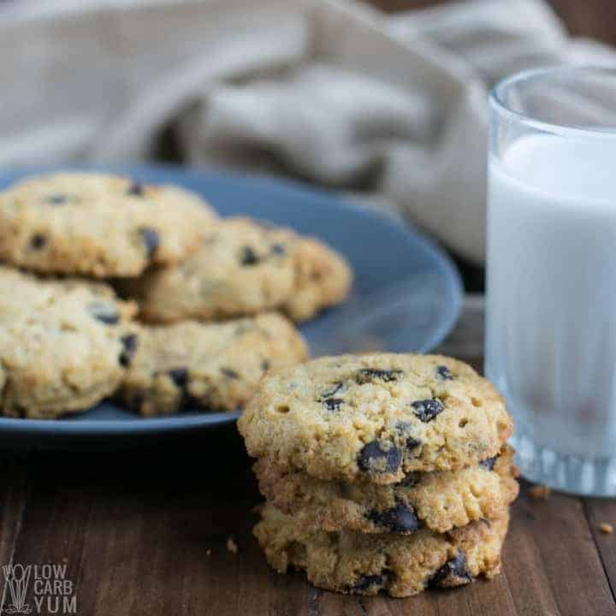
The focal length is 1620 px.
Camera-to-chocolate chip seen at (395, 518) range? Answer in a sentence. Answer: The camera is separated from the chocolate chip seen at (395, 518) by 38 centimeters.
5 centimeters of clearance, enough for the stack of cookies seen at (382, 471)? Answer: no
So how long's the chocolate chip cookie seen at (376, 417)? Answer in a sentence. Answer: The estimate for the length of the chocolate chip cookie seen at (376, 417) is 6 centimeters.
